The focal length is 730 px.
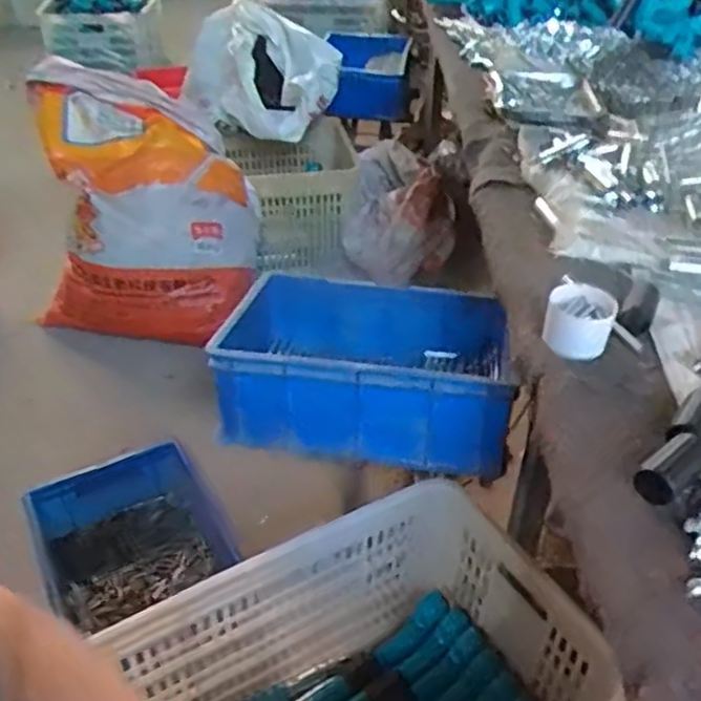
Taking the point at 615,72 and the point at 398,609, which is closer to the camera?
the point at 398,609

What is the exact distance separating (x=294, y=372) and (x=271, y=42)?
1.373m

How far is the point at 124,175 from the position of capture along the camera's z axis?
58.25 inches

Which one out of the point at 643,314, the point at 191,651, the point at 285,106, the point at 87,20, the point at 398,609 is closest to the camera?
the point at 643,314

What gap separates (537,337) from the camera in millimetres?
755

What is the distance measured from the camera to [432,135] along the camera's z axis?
2.237 metres

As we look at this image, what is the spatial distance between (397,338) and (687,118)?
0.583m

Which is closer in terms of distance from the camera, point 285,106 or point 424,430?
point 424,430

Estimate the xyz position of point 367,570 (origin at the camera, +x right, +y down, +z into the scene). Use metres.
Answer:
(0.024, 0.306, 1.009)

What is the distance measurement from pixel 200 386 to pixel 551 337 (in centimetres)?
96.6

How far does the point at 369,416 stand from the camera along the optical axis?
919 millimetres

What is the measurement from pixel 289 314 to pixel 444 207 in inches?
31.55

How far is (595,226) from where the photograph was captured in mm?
875

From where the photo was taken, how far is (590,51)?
147.6 centimetres

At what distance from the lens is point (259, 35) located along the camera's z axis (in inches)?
75.07

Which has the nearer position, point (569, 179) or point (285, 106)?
point (569, 179)

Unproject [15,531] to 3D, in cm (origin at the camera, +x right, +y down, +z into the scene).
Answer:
(-61.8, 33.4, 133.7)

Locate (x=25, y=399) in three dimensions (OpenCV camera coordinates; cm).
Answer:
(-67.5, 10.1, 150.7)

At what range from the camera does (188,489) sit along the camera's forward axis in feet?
4.217

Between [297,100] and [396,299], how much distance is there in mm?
853

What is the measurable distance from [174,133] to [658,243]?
1070 mm

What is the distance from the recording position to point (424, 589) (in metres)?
1.093

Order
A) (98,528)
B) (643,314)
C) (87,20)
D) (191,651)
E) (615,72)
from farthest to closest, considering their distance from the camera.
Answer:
(87,20)
(615,72)
(98,528)
(191,651)
(643,314)
